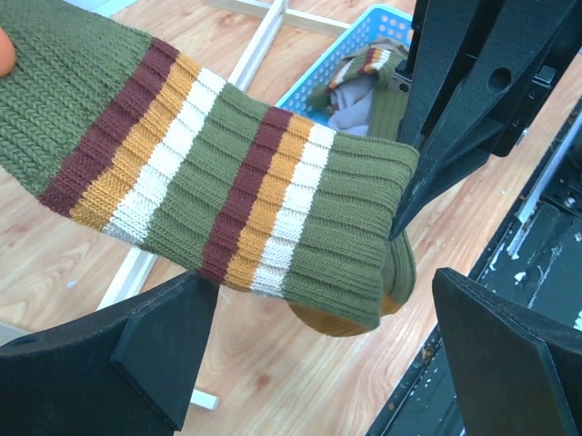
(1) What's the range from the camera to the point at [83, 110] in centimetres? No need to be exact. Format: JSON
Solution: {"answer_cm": 12}
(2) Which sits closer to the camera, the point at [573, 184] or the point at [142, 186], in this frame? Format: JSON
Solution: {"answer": "point at [142, 186]"}
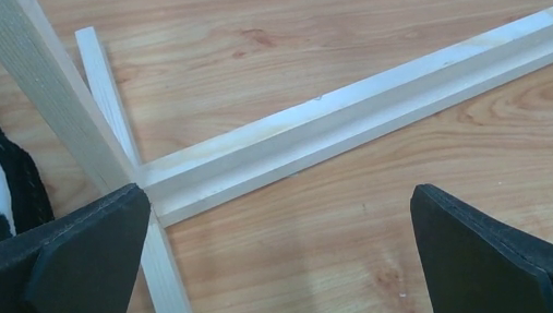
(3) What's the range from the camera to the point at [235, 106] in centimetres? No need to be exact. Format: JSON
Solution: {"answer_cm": 28}
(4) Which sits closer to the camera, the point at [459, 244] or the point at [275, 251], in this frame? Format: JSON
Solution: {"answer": "point at [459, 244]"}
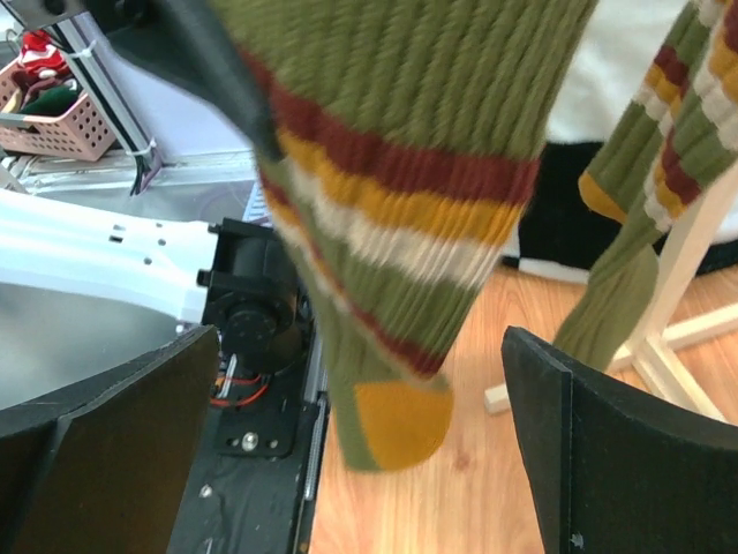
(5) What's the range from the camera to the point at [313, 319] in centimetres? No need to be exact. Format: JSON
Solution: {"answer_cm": 49}
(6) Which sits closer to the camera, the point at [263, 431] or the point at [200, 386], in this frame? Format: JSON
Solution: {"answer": "point at [200, 386]"}
